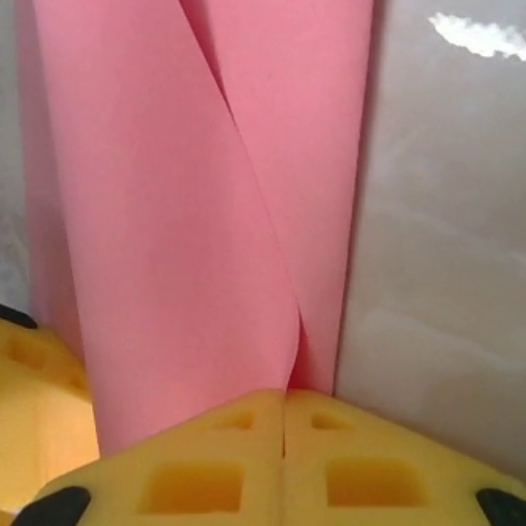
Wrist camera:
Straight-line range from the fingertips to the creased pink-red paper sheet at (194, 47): 0.057 metres.
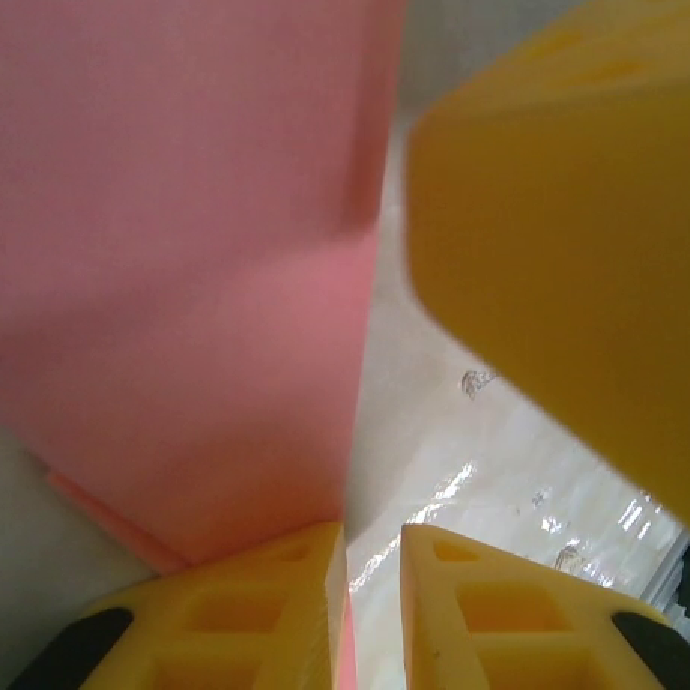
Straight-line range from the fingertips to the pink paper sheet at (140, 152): 0.068 metres.
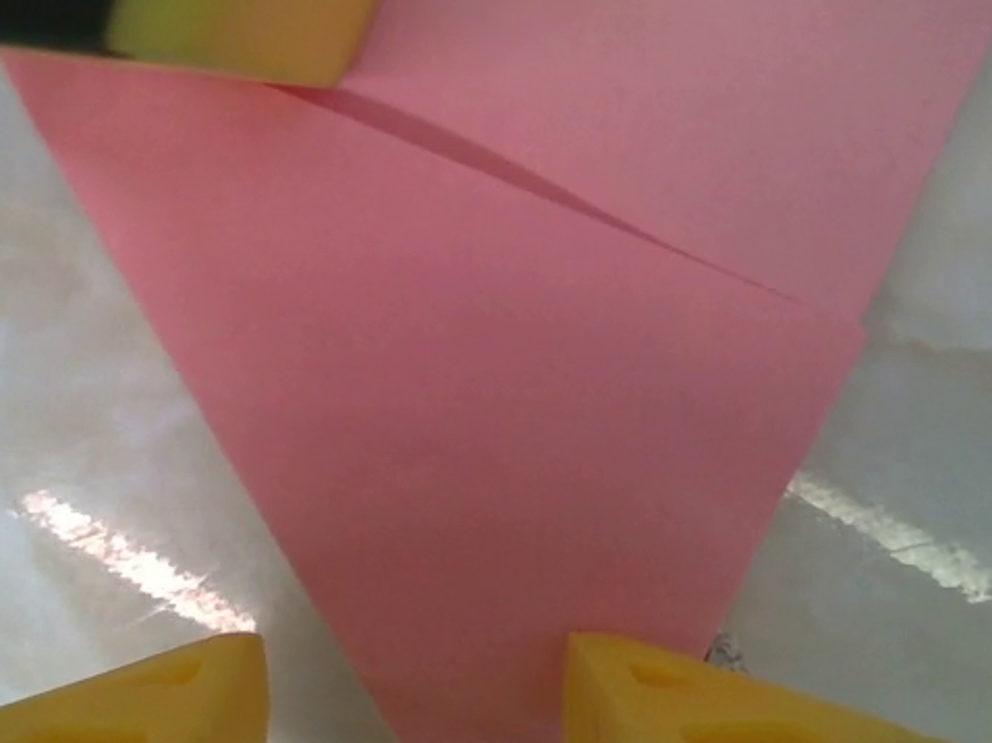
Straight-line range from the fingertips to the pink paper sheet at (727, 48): 0.081 metres.
